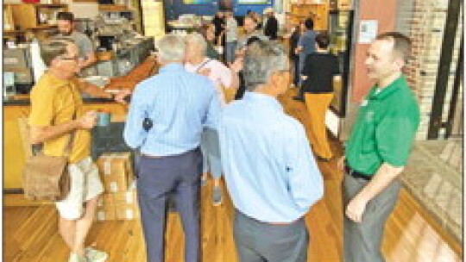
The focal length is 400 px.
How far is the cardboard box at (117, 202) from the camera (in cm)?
353.3
